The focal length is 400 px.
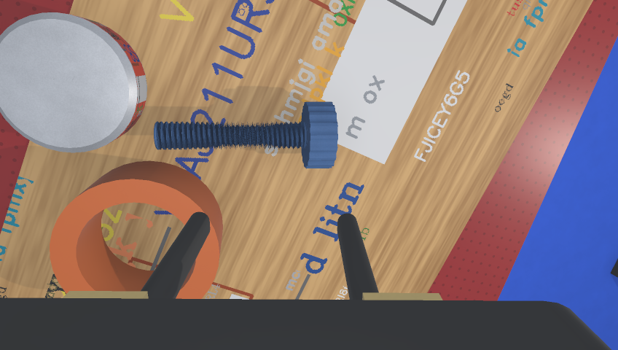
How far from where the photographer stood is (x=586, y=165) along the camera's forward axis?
4.568ft

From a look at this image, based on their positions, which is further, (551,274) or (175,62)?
(551,274)

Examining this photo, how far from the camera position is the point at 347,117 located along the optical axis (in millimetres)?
311

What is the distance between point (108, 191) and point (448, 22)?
0.271m

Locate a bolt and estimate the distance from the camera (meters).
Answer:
[303, 135], 0.278 meters

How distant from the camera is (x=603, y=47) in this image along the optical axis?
1.084 ft

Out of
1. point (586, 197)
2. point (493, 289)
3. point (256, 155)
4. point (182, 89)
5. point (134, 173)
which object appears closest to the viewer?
point (134, 173)

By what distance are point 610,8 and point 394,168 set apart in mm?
217

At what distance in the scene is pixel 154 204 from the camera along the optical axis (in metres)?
0.258

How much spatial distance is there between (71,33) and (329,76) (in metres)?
0.170

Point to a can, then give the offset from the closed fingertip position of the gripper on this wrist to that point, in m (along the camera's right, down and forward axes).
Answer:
(69, 82), offset (-0.134, -0.074, 0.101)

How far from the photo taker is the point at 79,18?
0.775 feet

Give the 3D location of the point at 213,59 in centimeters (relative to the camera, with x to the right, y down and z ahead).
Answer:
(-6.8, -8.3, 28.4)

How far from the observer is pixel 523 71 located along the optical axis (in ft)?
1.062

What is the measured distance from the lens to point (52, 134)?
0.815 ft

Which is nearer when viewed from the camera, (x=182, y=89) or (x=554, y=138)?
(x=182, y=89)

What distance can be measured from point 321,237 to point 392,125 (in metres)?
0.110

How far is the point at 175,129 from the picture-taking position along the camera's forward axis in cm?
26.6

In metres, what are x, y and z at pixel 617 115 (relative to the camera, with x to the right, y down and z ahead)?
(1.058, -0.204, 1.356)
